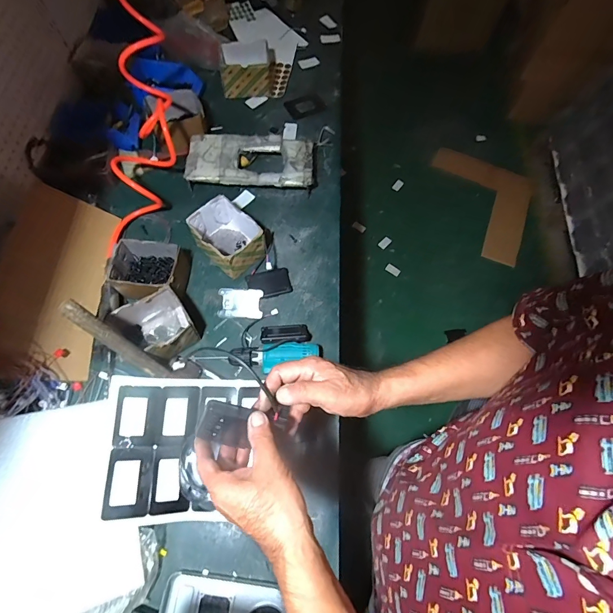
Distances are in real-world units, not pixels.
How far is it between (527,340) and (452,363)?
0.278 ft

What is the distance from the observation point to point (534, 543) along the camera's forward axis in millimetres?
205

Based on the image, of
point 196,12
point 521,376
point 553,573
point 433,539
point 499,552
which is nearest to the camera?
point 553,573

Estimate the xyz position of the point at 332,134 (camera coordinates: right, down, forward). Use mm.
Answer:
(75, -496, 1041)

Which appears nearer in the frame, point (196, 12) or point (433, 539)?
point (433, 539)

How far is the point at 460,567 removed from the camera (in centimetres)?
25.5

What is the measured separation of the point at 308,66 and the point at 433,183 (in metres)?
1.068

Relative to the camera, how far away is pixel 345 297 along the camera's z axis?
5.282ft

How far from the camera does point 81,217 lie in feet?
2.614

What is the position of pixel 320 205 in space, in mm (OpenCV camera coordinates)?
(38, -266, 956)

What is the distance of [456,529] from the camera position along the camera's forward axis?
273mm

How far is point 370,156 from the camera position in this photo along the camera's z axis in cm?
205.2

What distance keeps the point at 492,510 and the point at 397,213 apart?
1.749 metres

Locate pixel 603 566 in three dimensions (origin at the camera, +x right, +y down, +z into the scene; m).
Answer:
(0.142, 0.124, 0.173)

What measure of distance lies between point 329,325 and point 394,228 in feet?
3.759

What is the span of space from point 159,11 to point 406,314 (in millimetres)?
1365

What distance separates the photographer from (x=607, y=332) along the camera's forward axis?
10.33 inches

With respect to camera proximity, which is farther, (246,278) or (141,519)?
(246,278)

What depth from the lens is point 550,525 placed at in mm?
200

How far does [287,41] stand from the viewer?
44.61 inches

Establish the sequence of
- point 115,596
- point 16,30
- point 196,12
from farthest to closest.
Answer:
1. point 196,12
2. point 16,30
3. point 115,596

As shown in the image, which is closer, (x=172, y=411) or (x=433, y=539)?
(x=433, y=539)

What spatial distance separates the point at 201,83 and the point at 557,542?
3.919ft
